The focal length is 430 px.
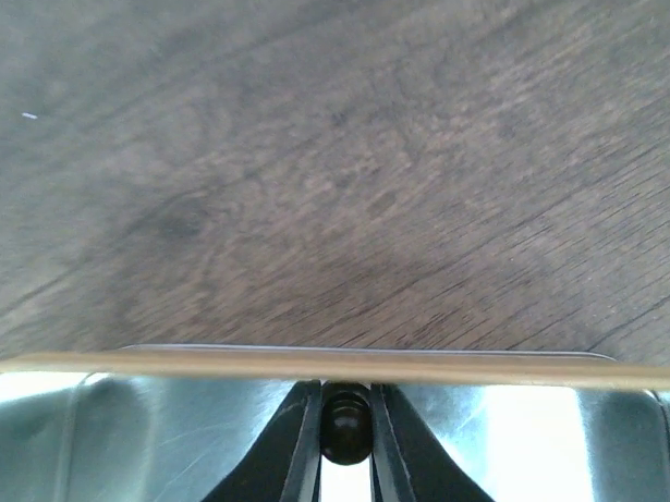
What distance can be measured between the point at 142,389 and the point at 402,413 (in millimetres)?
100

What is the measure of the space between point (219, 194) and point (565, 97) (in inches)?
4.98

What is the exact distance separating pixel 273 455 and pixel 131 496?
0.329ft

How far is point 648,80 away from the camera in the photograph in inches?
5.80

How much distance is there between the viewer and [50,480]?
0.134 m

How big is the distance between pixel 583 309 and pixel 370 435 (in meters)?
0.090

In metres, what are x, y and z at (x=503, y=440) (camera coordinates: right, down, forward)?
(0.051, 0.057, 0.126)

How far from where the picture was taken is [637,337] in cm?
13.2

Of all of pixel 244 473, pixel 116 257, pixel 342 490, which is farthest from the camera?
pixel 116 257

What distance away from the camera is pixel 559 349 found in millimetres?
133

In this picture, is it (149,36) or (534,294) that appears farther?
(149,36)

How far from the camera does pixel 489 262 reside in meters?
0.139

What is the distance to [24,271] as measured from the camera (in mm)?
149

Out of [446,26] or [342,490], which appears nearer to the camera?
[342,490]

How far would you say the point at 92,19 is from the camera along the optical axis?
0.166 m

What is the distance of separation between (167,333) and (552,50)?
168mm

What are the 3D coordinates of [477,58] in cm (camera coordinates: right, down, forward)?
(5.2, -7.0, 15.3)

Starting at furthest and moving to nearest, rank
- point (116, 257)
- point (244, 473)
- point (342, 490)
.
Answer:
point (116, 257) > point (342, 490) > point (244, 473)

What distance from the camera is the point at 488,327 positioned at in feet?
0.445

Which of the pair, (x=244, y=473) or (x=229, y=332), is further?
(x=229, y=332)

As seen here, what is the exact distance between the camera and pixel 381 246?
0.143 metres

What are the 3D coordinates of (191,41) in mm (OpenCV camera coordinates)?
(-55, -80, 161)

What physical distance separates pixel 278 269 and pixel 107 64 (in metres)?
0.105
